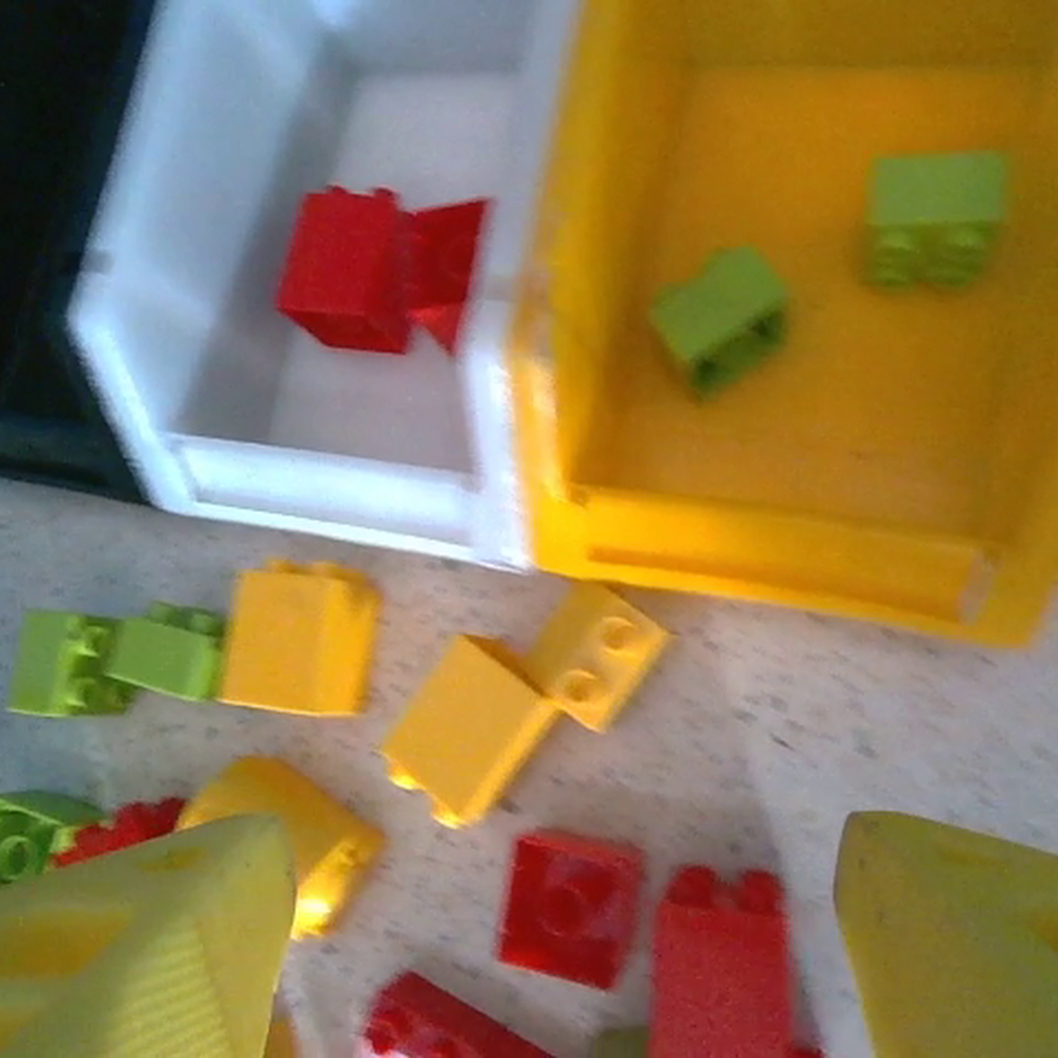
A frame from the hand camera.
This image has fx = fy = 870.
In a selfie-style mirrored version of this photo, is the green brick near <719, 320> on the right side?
No
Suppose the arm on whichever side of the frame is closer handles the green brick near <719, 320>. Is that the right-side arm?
Yes
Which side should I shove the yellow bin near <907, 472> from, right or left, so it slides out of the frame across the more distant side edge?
Right
